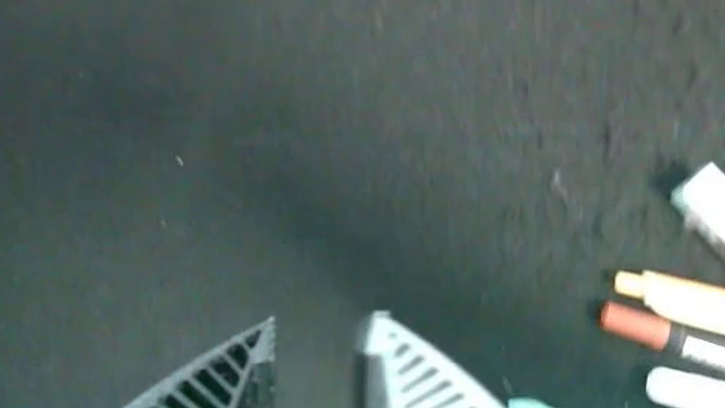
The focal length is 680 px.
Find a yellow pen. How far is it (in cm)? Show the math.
Location: (703, 306)
Endpoints: (709, 330), (719, 287)
Span in the image = sqrt((719 - 709)^2 + (330 - 287)^2) = 44 px
True span: about 1.8 cm
Depth = focal length * true span / span in the image = 680 * 1.8 / 44 = 27.8 cm
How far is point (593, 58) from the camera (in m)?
0.286
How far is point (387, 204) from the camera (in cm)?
29.0
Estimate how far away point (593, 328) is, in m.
0.281
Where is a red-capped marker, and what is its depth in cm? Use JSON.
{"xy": [636, 322], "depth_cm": 27.6}
